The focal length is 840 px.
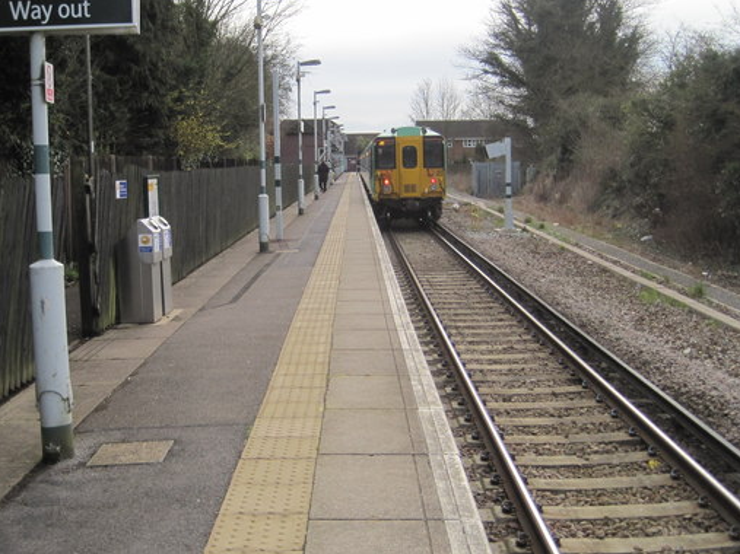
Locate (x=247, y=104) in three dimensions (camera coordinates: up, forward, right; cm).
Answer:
(831, 4077, -588)

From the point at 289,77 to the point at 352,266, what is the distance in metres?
36.9

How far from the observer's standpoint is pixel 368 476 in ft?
17.6

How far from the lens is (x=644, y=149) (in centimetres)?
2552

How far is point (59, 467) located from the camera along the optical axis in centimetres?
563

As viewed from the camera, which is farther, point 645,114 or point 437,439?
point 645,114

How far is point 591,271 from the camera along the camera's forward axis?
17277 millimetres

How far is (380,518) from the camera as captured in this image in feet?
15.4

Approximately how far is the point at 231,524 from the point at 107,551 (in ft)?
2.15

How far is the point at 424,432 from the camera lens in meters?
6.26

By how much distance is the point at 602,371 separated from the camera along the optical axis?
8886 mm

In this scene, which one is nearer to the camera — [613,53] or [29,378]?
[29,378]

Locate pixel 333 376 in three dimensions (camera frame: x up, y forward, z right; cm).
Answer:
(-95, 799, -35)

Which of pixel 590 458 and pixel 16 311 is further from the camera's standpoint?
pixel 16 311

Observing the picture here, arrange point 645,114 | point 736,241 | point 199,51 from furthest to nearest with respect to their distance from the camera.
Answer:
point 199,51 → point 645,114 → point 736,241

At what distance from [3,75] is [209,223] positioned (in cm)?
582

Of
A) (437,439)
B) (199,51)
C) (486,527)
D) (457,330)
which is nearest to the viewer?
(486,527)

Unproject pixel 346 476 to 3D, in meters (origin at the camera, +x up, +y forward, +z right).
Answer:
(-1.28, 5.39, -0.15)

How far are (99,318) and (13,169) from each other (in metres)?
5.23

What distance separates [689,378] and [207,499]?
568cm

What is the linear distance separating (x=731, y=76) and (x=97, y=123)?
597 inches

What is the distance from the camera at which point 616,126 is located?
3584cm

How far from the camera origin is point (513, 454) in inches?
252
